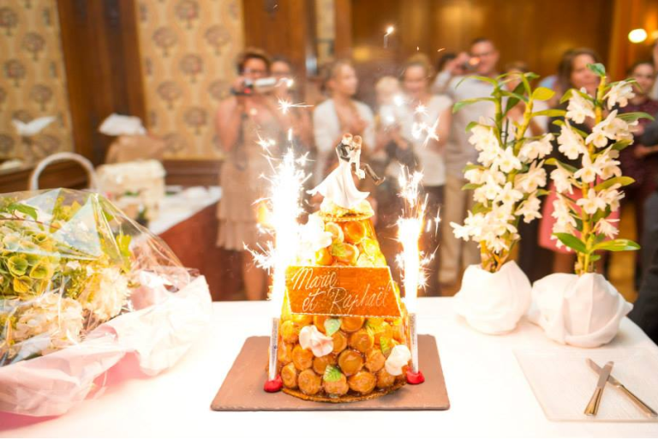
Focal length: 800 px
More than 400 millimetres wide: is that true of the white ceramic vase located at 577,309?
nope
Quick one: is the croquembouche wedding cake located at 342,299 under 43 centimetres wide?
yep
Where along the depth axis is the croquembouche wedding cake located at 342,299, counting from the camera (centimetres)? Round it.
Depth: 141 centimetres.
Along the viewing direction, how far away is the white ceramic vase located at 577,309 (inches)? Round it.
Its depth is about 63 inches.
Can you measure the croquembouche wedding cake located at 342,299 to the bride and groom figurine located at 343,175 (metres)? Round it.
Just about 0.22 metres.
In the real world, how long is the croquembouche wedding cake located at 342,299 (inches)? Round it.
About 19 inches, I think.
